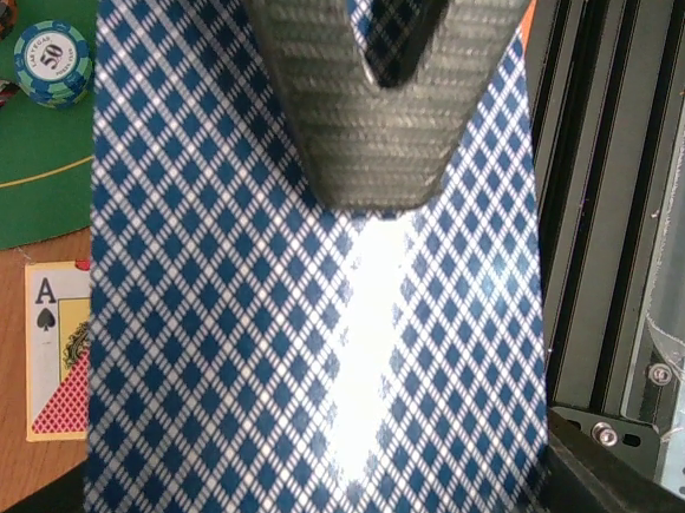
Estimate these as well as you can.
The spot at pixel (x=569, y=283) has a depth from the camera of 10.6 in.
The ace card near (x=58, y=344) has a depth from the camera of 9.4 in.
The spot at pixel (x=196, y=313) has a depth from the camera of 2.2 in.
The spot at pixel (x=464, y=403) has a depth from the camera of 2.5 in.
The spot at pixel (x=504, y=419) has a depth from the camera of 2.6 in.
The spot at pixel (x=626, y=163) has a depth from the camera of 10.7 in.
